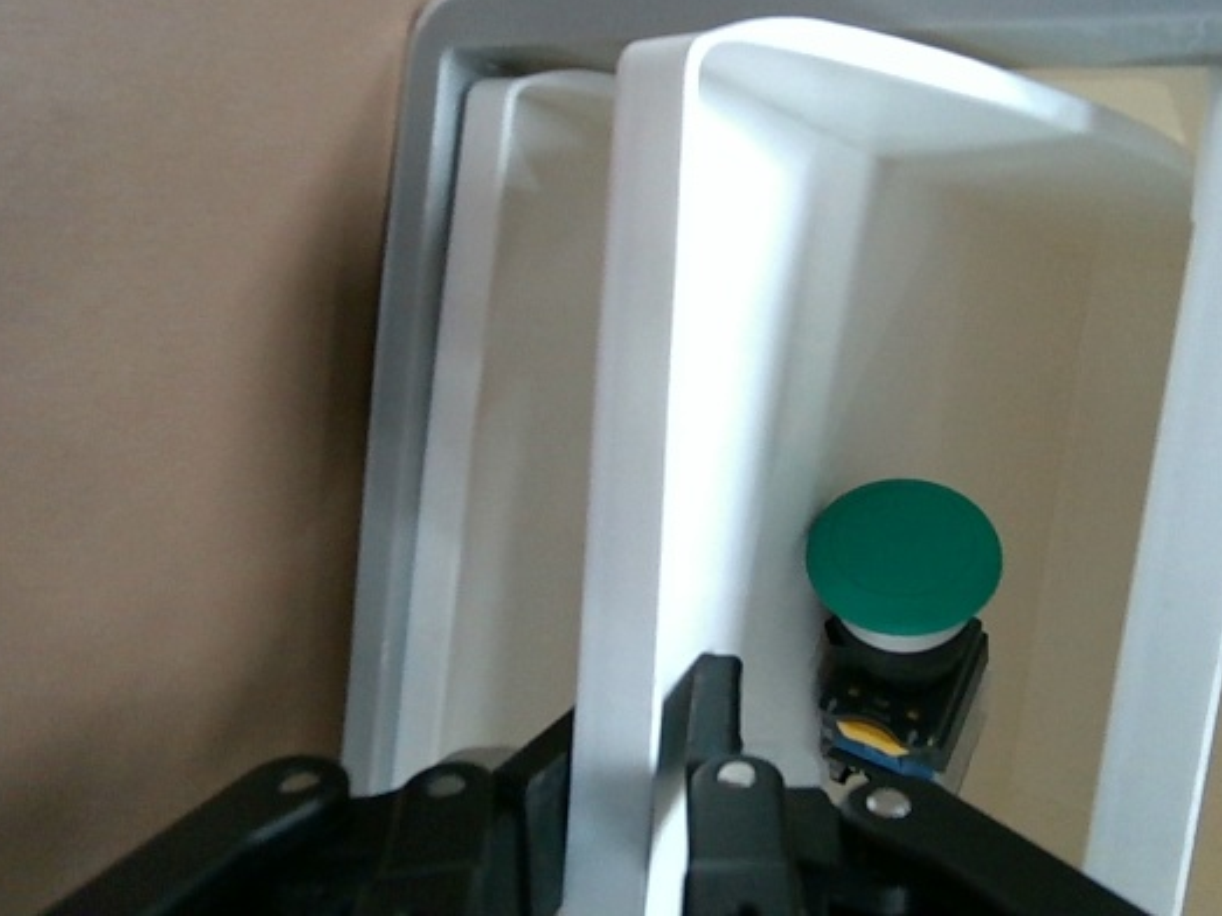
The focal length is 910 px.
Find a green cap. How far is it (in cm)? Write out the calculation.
Pixel: (900, 552)
Endpoints: (807, 557), (1001, 557)
Size in pixels = 1001 - 807 = 194 px
True size: about 4.1 cm
Distance = focal length * true size / size in pixels = 910 * 4.1 / 194 = 19.2 cm
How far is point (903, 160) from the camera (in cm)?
17.2
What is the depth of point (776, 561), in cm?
17.6
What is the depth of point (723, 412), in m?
0.15
